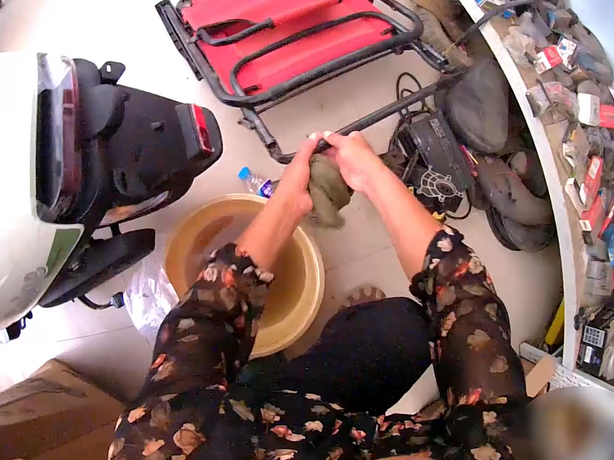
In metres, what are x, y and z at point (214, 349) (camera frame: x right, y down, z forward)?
(-0.110, 0.146, 0.317)

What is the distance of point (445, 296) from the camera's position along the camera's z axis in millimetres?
293

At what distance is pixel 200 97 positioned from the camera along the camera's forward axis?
0.712m

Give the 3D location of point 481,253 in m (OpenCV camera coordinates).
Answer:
(0.610, 0.086, 0.876)

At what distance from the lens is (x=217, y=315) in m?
0.356

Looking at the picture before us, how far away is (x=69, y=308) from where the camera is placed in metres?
0.776

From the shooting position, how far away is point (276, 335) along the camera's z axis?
0.610 m

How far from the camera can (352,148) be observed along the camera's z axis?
0.404 meters

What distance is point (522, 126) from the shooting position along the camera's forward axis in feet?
2.178

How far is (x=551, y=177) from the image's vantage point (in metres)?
0.503

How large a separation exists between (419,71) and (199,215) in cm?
76.9

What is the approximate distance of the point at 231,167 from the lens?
74.0 centimetres

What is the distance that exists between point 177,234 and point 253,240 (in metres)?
0.317

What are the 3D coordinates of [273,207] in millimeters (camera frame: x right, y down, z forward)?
(-49, -32, 422)
